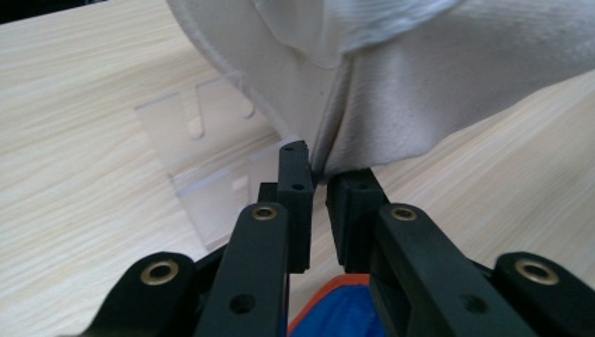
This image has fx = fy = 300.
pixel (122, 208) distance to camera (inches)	7.9
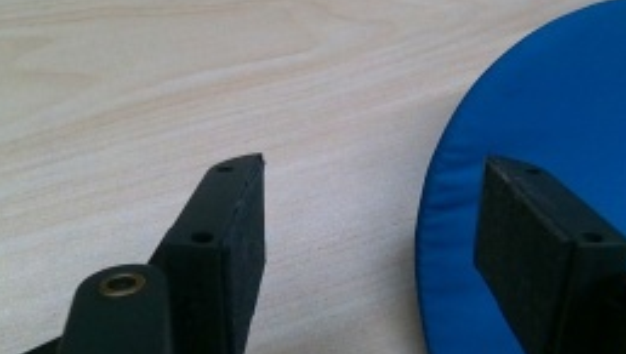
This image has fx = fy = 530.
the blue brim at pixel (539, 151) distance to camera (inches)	5.2
